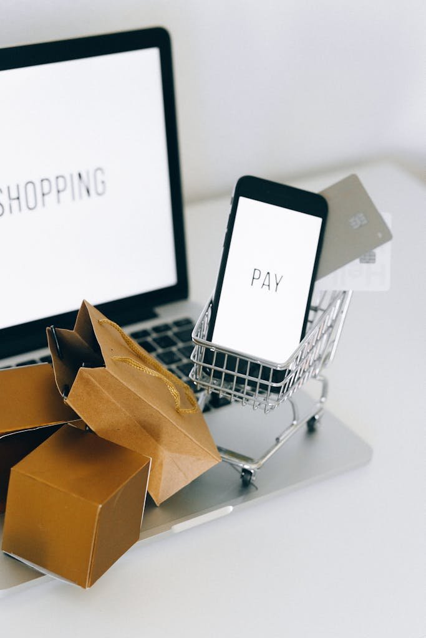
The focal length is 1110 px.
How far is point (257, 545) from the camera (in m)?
0.77
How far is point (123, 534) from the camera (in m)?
0.73
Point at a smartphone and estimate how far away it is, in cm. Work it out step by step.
Position in the image: (267, 268)
Endpoints: (252, 356), (282, 184)
Size in the image = √((282 − 252)² + (356 − 184)²) = 175 px
Real size ≈ 12.4 cm
Depth = focal length × real size ÷ size in the image = 1110 × 12.4 ÷ 175 = 78.7 cm
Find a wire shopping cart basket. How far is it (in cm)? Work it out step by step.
Position in the image: (270, 374)
Endpoints: (218, 447), (350, 296)
Size in the image = √((350 − 218)² + (447 − 296)²) = 201 px
Real size ≈ 14.6 cm
Depth = focal length × real size ÷ size in the image = 1110 × 14.6 ÷ 201 = 80.6 cm
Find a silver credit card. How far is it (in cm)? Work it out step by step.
Position in the image: (350, 226)
Endpoints: (332, 271), (357, 177)
Size in the image = √((357 − 332)² + (271 − 177)²) = 97 px
Real size ≈ 7.0 cm
Depth = focal length × real size ÷ size in the image = 1110 × 7.0 ÷ 97 = 80.1 cm
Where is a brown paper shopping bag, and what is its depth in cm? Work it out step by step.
Position in the image: (131, 400)
Endpoints: (67, 329), (201, 473)
Size in the image = √((201 − 67)² + (473 − 329)²) = 197 px
Real size ≈ 13.3 cm
Depth = focal length × real size ÷ size in the image = 1110 × 13.3 ÷ 197 = 74.9 cm
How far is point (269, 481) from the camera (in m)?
0.81
